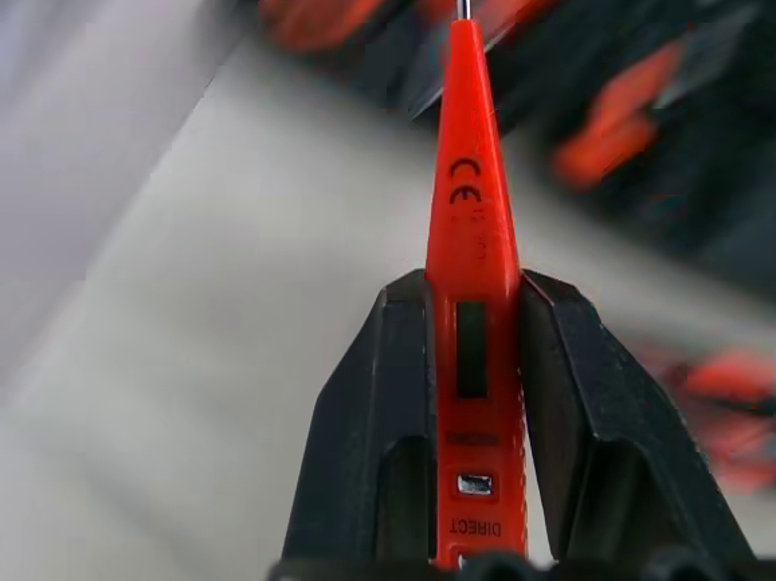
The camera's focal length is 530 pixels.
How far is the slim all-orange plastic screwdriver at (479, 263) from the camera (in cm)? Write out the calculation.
Real size ~ 1.5 cm
Endpoints: (425, 265), (517, 263)
Size in pixels = sqrt((517 - 425)**2 + (265 - 263)**2) = 92 px
Distance from the camera = focal length * real size / size in pixels = 530 * 1.5 / 92 = 8.6 cm
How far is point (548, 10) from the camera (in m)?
0.21
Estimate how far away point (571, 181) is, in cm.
18.7
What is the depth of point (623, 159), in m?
0.19
